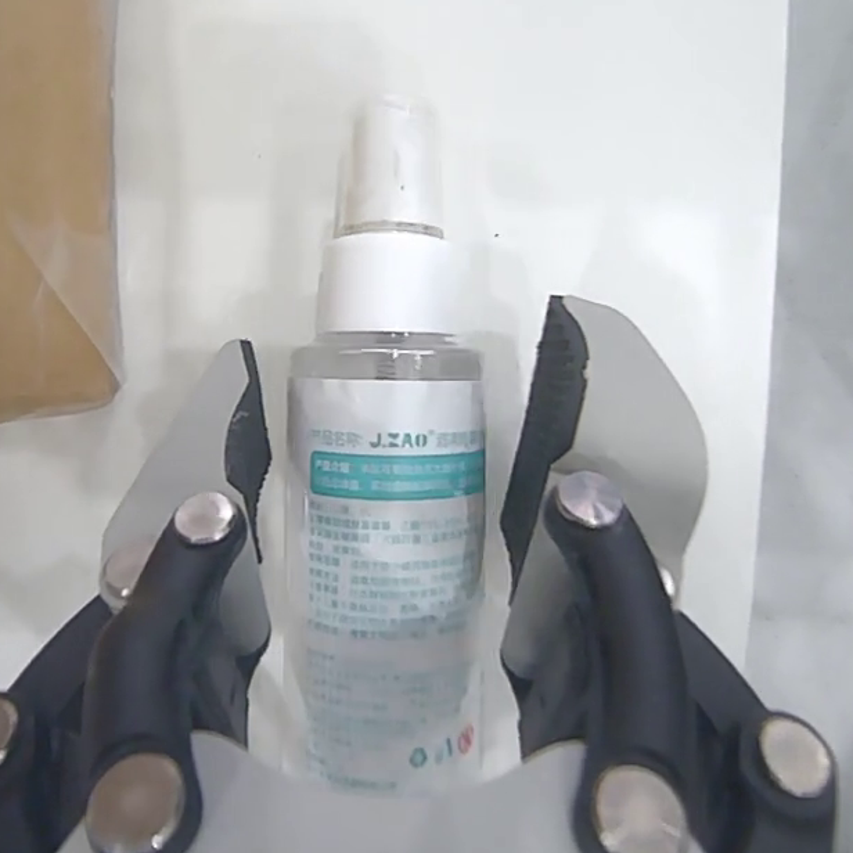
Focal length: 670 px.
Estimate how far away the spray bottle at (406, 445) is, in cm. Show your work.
Real span ~ 3.5 cm
Edge pixels: (290, 445), (483, 445)
Span in pixels = 483 - 290 = 193 px
Depth = focal length * real span / span in pixels = 670 * 3.5 / 193 = 12.2 cm
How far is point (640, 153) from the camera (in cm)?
14.2
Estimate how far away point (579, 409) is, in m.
0.097
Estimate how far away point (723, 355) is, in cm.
13.8
